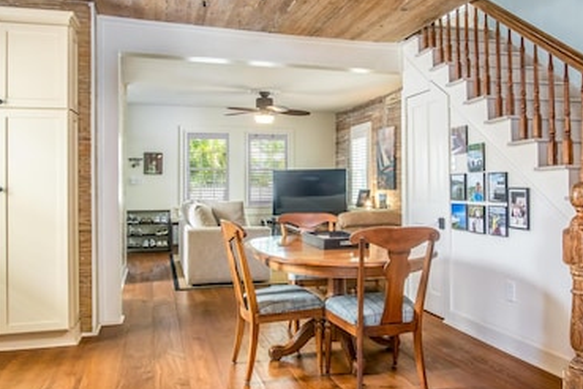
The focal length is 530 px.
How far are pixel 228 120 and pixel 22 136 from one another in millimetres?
6146

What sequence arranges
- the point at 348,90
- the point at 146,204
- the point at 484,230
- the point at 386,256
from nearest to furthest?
the point at 386,256 < the point at 484,230 < the point at 348,90 < the point at 146,204

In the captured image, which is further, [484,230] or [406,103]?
[406,103]

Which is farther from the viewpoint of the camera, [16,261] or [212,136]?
[212,136]

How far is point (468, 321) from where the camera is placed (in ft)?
12.9

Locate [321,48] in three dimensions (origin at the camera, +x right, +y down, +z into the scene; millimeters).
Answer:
(291, -1355, 4915)

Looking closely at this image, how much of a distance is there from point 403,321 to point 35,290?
8.36ft

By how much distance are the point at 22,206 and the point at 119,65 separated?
1.35 metres

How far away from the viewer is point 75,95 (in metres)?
4.05

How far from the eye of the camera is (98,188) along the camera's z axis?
433 centimetres

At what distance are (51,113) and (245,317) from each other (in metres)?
1.98

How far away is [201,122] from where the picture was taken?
32.0 feet

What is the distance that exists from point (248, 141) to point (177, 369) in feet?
22.7

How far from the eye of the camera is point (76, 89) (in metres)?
4.12

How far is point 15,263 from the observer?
382 cm

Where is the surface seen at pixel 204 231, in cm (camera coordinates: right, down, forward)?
(-94, 41, 603)

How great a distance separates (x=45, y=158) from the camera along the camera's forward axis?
3.84 m

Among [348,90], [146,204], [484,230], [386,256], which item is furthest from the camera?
[146,204]

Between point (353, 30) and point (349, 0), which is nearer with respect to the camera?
point (349, 0)

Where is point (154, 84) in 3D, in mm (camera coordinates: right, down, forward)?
(-1915, -1557, 7756)

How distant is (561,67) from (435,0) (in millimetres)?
1459

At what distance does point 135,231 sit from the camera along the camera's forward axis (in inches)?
360

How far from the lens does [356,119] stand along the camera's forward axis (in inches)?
362
